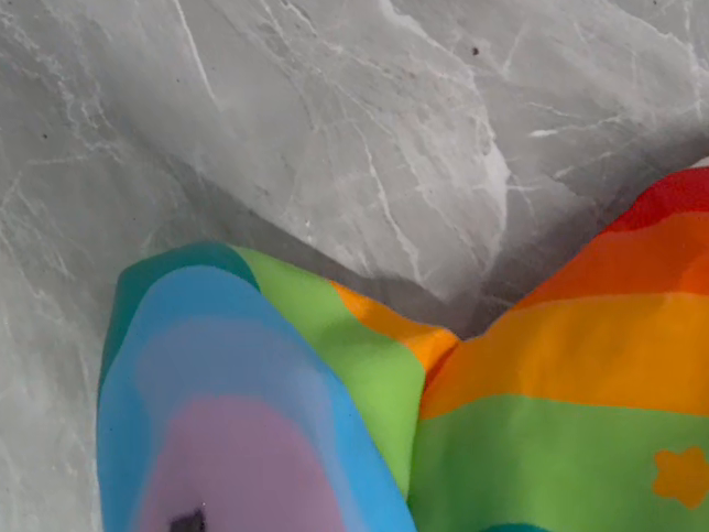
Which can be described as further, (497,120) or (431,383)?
(497,120)

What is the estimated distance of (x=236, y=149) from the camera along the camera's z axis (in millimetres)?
246

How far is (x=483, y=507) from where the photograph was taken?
0.687 feet

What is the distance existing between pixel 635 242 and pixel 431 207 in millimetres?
65

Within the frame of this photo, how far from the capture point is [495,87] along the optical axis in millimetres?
286

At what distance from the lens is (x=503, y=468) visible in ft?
0.69

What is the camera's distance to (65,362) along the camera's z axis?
8.75 inches

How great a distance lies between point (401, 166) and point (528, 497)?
10.9 centimetres

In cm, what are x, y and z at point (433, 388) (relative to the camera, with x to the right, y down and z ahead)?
(2.1, 3.2, 23.7)

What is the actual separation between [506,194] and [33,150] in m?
0.17

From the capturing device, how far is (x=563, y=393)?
0.22 metres

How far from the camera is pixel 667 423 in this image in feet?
0.69

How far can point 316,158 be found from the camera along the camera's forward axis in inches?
10.09

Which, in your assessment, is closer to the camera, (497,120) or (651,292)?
(651,292)

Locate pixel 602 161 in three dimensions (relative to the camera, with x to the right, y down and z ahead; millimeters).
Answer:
(93, -40, 300)

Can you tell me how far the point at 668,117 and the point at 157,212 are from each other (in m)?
0.21

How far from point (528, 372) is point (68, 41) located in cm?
17.0

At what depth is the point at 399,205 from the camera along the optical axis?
26.7 centimetres

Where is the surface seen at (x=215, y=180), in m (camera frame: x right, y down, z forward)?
(-0.047, -0.027, 0.243)

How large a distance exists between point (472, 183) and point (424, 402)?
81 mm
